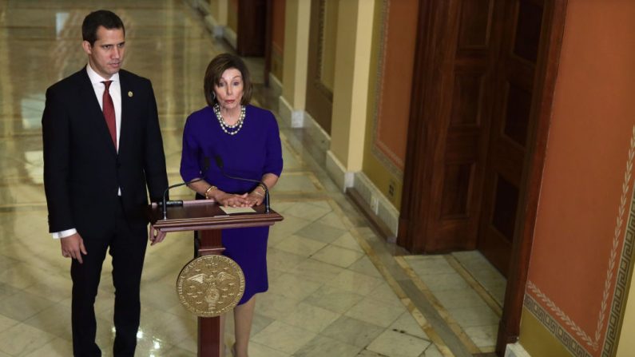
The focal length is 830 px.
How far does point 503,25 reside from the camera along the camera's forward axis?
5.79 metres

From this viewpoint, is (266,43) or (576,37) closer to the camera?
(576,37)

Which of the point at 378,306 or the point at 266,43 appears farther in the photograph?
the point at 266,43

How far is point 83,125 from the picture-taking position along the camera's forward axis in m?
3.73

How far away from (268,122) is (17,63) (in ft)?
28.0

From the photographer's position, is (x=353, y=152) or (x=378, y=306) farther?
(x=353, y=152)

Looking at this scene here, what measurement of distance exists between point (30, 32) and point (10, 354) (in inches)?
394

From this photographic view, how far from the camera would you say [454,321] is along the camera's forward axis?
525cm

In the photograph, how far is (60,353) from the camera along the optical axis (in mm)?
4676

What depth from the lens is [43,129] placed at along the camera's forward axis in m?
3.76

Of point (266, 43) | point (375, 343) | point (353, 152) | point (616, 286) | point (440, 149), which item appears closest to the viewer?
point (616, 286)

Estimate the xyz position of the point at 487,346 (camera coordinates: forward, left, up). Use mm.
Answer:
(4973, -1016, -1001)

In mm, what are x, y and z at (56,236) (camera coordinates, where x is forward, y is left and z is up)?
(3807, 1194, -263)

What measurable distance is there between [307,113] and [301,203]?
96.6 inches

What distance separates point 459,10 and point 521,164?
3.72 feet

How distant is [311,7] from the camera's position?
917cm

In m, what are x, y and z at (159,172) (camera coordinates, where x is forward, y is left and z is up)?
(4.01, 0.76, 0.03)

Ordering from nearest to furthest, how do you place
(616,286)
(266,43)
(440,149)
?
(616,286), (440,149), (266,43)

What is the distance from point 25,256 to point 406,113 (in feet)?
9.66

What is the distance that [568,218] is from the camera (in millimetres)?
4176

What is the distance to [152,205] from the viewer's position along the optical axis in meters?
3.56

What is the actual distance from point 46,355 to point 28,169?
326 centimetres

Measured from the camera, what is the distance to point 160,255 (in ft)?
19.6
